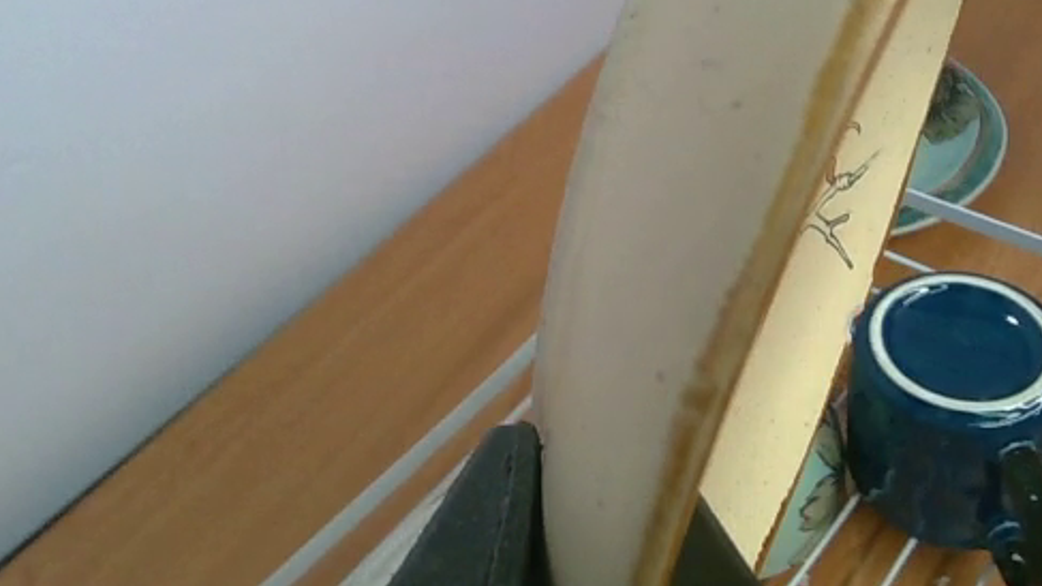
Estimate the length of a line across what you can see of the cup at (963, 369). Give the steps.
Physical size ≈ 11.5 cm
Opposite edges: (954, 547), (968, 273)
Size in pixels = √((968 − 954)² + (547 − 273)²) = 274 px
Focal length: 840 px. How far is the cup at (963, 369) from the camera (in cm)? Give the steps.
Depth = focal length × physical size ÷ size in pixels = 840 × 11.5 ÷ 274 = 35.3 cm
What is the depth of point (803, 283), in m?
0.190
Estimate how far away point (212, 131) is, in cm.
50.4
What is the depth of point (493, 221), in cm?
61.1
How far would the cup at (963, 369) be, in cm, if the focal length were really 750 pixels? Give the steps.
Depth = focal length × physical size ÷ size in pixels = 750 × 11.5 ÷ 274 = 31.5 cm
